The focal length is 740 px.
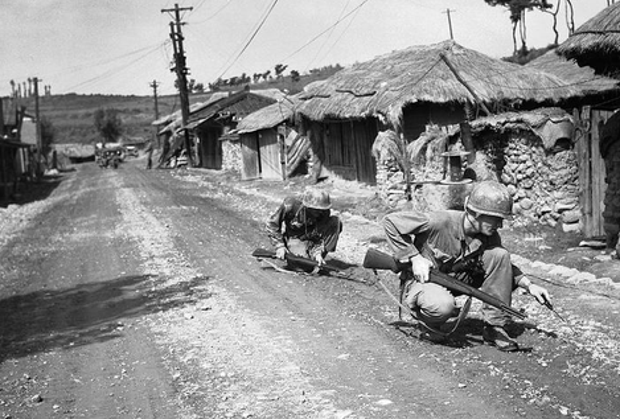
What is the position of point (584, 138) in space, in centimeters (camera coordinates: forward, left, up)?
(1166, -438, 114)

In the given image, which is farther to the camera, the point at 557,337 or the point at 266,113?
the point at 266,113

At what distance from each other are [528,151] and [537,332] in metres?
7.24

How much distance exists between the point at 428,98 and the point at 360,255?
6.74m

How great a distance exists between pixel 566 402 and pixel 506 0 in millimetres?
51617

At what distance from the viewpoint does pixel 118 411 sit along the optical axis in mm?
5349

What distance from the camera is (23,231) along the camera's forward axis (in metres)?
19.4

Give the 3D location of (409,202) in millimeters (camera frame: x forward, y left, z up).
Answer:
(17700, -2371, 159)

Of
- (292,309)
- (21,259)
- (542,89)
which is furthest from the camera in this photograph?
(542,89)

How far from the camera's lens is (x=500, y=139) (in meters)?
14.4

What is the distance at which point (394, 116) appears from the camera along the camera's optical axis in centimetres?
1760

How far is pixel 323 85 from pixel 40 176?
104ft

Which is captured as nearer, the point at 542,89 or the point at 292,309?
the point at 292,309

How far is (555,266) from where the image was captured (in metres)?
10.2

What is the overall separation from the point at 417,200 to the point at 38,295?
30.3 feet

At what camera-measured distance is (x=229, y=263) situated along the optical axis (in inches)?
455

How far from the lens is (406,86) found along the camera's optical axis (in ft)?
59.5

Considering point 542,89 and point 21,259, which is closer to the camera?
point 21,259

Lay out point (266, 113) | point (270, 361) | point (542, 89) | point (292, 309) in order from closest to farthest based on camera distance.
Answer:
point (270, 361)
point (292, 309)
point (542, 89)
point (266, 113)

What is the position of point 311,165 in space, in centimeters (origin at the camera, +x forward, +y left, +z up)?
(2907, -5, 171)

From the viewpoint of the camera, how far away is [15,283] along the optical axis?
1172 cm

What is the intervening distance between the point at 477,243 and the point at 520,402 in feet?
5.18

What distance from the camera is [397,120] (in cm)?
1767
